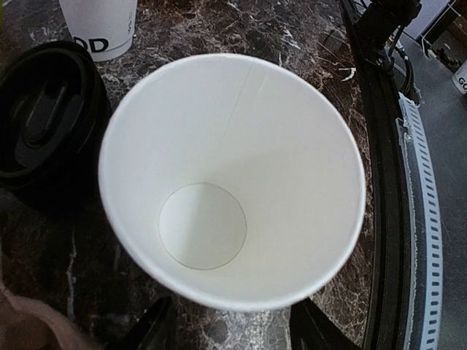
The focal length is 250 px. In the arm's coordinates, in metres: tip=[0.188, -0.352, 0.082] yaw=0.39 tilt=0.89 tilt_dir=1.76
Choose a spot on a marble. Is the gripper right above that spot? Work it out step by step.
Marble: pixel (68, 262)
Where the gripper would land: (233, 308)
Error right in the image ≈ -0.098 m
Error up in the image ≈ 0.017 m
Image right, in the arm's axes = (cos(yaw), sin(yaw)) = (cos(0.39), sin(0.39)) = (0.925, 0.380)
Image up, in the arm's axes = (-sin(yaw), cos(yaw)) = (-0.380, 0.925)
Move = error right × image right + error up × image up = -0.098 × (0.925, 0.380) + 0.017 × (-0.380, 0.925) = (-0.097, -0.022) m
New position = tip + move = (0.188, -0.352) + (-0.097, -0.022) = (0.091, -0.374) m
Length of the move = √((-0.097)² + (-0.022)²) = 0.099 m
Lined up (within 0.02 m)? 0.099 ≥ 0.02, so no
